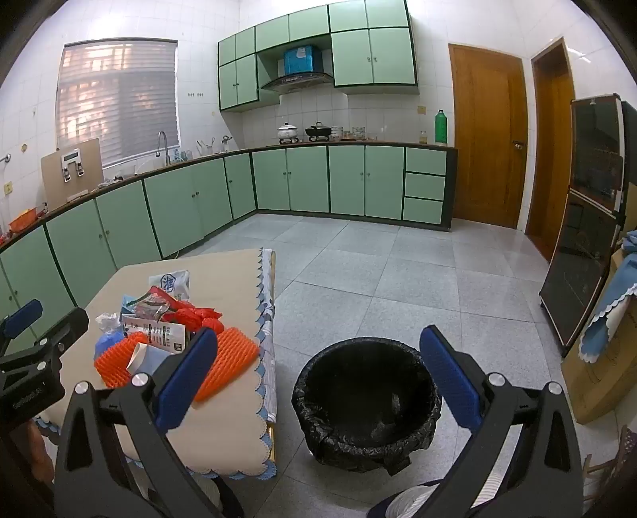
Pixel (238, 91) has a depth from the camera of 2.25 m.
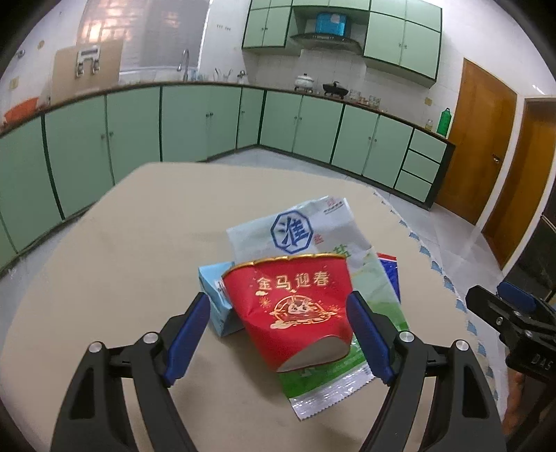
Pixel (289, 135) has a depth from the camera of 2.19 m.
